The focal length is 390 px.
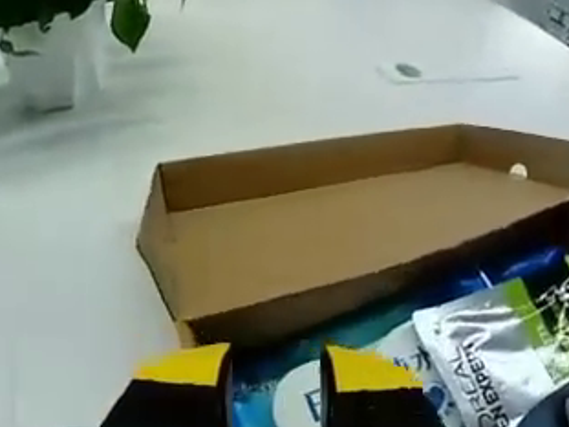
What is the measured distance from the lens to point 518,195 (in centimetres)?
25.2

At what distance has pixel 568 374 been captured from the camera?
160 mm

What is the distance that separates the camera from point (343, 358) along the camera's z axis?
9.7 centimetres

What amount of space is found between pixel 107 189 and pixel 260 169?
0.483 ft

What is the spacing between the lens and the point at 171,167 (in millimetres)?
285

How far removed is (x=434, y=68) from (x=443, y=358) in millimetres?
496

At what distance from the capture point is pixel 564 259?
217mm

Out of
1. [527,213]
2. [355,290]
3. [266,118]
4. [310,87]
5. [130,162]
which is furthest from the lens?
[310,87]

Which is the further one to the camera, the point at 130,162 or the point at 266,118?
the point at 266,118

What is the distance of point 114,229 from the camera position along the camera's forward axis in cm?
30.0

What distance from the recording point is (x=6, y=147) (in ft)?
1.185

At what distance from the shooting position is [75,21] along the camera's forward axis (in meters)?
0.335

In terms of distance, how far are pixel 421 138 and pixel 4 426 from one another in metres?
0.418

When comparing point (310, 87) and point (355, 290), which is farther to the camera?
point (310, 87)

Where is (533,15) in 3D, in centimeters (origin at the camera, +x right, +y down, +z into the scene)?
(297.4, -223.0, 341.1)

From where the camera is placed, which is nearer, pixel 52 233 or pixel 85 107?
pixel 52 233

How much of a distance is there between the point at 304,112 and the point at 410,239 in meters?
0.259

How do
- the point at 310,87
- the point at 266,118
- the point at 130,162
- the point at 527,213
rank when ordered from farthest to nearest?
the point at 310,87 → the point at 266,118 → the point at 130,162 → the point at 527,213

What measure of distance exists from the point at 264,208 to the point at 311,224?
0.054 meters

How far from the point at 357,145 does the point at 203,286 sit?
200 millimetres

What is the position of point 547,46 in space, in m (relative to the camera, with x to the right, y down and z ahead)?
(0.672, -0.398, 0.740)

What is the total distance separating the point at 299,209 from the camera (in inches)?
11.19

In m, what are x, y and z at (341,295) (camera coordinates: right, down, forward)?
(0.028, 0.041, 0.187)
